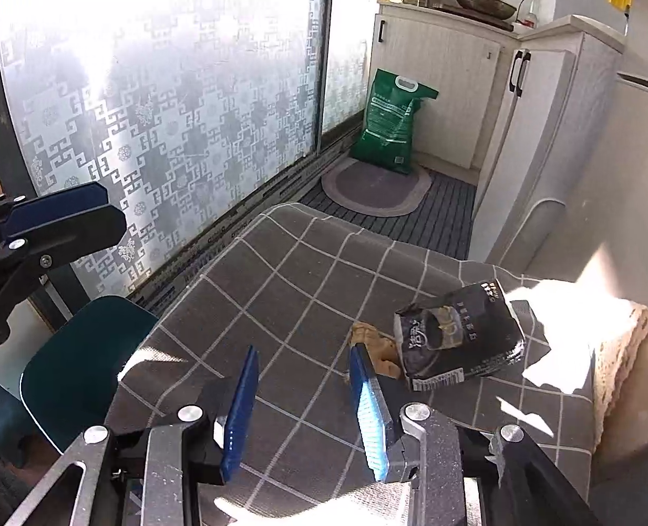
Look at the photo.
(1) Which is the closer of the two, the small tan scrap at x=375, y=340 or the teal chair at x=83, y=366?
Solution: The small tan scrap
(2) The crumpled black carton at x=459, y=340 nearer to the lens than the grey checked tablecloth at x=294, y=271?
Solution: Yes
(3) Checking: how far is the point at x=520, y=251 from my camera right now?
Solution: Approx. 514 millimetres
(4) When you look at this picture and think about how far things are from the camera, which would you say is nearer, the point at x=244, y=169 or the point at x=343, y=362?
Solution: The point at x=343, y=362
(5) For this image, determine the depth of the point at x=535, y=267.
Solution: Approx. 479 millimetres
